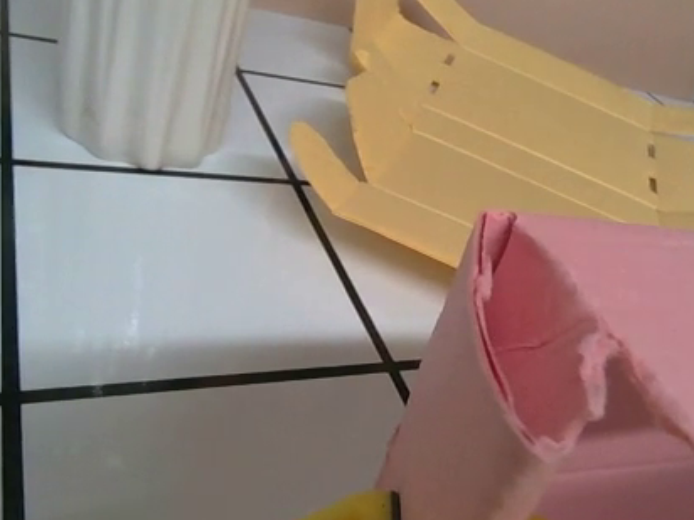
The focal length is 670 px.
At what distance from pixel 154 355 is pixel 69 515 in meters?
0.05

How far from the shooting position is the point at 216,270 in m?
0.21

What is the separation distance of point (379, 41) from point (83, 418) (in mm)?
310

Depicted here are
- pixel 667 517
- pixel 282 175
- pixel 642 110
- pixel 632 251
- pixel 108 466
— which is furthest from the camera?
pixel 642 110

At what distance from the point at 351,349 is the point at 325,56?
0.795 feet

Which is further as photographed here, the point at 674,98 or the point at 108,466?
the point at 674,98

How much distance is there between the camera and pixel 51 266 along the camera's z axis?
0.636 ft

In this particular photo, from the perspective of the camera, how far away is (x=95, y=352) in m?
0.17

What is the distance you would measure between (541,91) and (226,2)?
0.28 meters

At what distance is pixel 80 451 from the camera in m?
0.15

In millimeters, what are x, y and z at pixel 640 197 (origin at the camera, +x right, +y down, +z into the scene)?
(168, -36, 368)

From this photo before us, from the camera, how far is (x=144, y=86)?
0.23 metres

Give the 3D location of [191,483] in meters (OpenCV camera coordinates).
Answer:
(-0.035, 0.050, 0.151)

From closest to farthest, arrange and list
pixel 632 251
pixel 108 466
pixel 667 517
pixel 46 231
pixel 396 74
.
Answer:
pixel 632 251 → pixel 667 517 → pixel 108 466 → pixel 46 231 → pixel 396 74

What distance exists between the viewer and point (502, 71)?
0.44 metres

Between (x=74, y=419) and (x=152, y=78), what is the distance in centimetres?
11.8

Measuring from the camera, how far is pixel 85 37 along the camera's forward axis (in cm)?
22.3

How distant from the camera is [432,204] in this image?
0.898ft

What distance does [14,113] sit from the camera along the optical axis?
0.25 meters

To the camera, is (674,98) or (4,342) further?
(674,98)

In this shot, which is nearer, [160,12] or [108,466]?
[108,466]

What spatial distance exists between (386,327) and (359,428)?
0.04 m

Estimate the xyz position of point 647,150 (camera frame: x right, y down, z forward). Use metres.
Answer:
(0.196, -0.072, 0.420)
